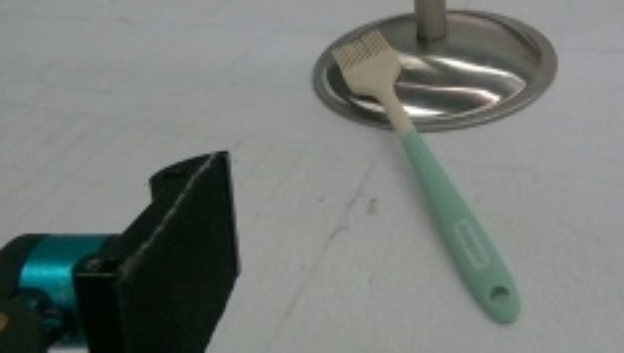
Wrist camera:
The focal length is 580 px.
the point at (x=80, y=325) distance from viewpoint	7.4 cm
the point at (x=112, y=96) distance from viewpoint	38.8 cm
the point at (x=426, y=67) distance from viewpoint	33.0 cm
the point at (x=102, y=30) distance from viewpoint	48.4 cm
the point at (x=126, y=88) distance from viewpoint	39.3 cm
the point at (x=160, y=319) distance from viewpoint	7.6 cm
